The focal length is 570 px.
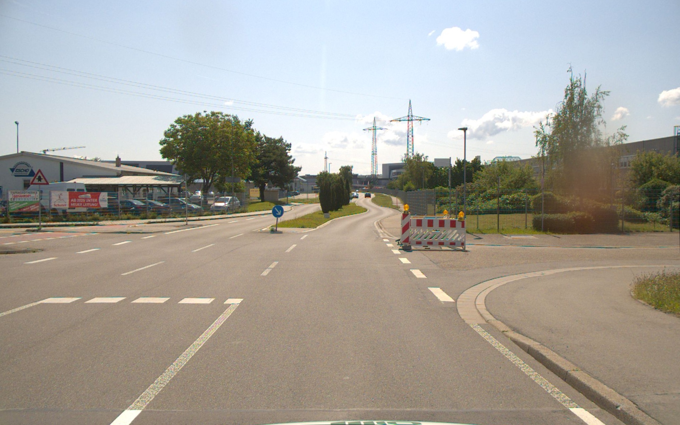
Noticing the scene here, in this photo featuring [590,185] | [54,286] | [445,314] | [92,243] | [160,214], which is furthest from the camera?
[160,214]

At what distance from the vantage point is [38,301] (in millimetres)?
8945

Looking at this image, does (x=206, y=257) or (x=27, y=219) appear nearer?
(x=206, y=257)

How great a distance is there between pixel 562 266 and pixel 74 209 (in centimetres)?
3362

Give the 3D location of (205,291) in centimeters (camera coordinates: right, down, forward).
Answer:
(-245, 137, 998)

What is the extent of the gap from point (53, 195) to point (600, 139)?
108 ft

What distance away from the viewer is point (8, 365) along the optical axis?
5338mm

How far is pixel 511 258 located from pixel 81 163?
59.4 meters

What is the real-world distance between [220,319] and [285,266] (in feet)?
21.2

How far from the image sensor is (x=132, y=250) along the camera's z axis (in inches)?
723

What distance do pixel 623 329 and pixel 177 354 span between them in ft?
16.9

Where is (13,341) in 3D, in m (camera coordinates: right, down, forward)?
(-3.69, 1.41, 6.35)

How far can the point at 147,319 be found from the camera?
7.70m

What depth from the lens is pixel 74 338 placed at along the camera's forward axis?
6528 mm

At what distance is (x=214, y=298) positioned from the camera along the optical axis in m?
9.33

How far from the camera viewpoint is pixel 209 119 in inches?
2625

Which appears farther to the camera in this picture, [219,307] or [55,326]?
[219,307]

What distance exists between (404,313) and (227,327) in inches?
101

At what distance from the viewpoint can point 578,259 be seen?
54.5 ft

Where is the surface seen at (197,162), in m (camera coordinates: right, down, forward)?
(-16.96, -5.11, 65.44)

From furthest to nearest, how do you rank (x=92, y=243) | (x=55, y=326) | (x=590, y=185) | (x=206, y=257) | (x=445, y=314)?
(x=590, y=185) → (x=92, y=243) → (x=206, y=257) → (x=445, y=314) → (x=55, y=326)

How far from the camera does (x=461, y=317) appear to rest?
315 inches

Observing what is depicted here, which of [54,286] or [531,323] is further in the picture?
[54,286]
